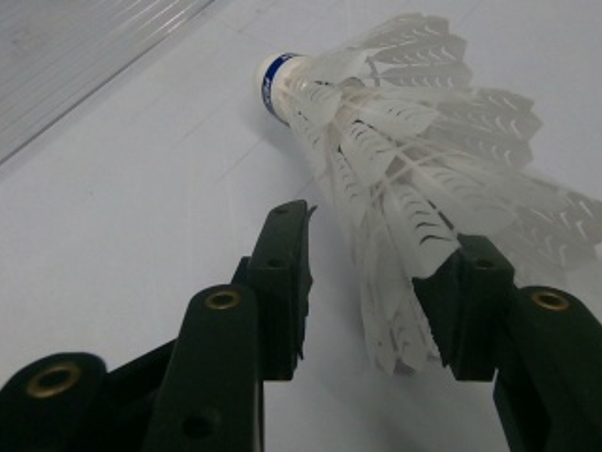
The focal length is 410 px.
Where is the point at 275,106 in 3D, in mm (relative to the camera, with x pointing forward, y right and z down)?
(156, -9, -45)

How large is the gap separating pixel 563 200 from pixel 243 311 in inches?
4.19

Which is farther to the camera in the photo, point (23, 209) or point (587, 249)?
point (23, 209)

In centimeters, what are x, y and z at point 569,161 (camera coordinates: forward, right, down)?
(13.8, 9.5, -2.3)

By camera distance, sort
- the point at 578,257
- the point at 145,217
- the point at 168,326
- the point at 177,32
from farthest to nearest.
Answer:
the point at 177,32 > the point at 145,217 > the point at 168,326 > the point at 578,257

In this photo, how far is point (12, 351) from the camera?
14.5 cm

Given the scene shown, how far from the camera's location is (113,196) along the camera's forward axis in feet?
0.555

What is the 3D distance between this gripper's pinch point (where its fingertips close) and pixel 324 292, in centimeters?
2.6

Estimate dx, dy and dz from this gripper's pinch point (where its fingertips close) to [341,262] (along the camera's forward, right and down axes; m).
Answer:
(0.025, -0.003, 0.004)

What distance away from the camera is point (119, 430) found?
6.3 centimetres

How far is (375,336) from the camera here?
10.1cm

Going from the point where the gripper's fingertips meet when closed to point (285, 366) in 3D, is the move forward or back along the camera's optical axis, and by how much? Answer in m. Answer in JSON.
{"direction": "back", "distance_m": 0.032}

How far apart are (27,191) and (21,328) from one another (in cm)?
6.2

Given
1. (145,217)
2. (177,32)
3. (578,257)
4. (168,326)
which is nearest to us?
(578,257)

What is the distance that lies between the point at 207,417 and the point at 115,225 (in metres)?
0.128

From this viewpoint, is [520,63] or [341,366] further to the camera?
[520,63]

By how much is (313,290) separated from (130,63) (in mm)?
154

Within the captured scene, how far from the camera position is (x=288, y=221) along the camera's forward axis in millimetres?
95

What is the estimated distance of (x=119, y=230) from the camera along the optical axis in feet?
0.527

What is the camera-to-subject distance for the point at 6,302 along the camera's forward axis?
15.5 cm

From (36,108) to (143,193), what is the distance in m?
0.086

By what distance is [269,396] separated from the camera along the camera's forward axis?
0.395 ft

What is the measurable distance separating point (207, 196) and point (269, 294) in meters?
0.092

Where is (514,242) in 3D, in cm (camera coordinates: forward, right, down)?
(11.1, 6.0, 0.5)

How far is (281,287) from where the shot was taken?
0.251ft

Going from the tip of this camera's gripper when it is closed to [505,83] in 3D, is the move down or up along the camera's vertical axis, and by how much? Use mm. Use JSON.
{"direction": "up", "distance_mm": 66}

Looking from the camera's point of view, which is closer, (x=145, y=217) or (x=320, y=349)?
(x=320, y=349)
